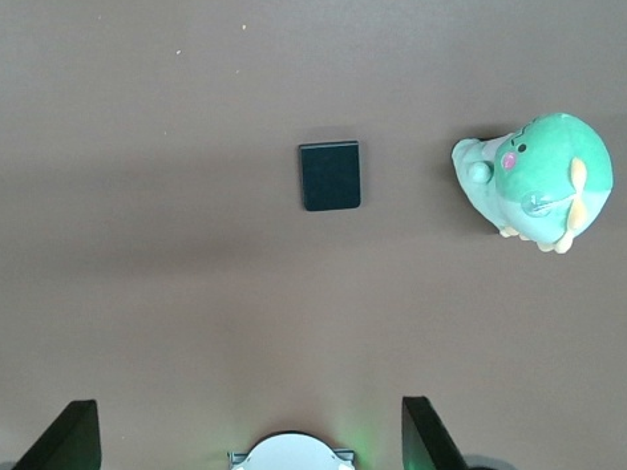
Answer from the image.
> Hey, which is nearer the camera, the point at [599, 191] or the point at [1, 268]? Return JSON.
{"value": "point at [599, 191]"}
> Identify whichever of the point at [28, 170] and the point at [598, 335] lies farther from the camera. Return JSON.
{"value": "point at [598, 335]"}
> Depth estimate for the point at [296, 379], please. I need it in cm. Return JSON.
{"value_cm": 73.8}
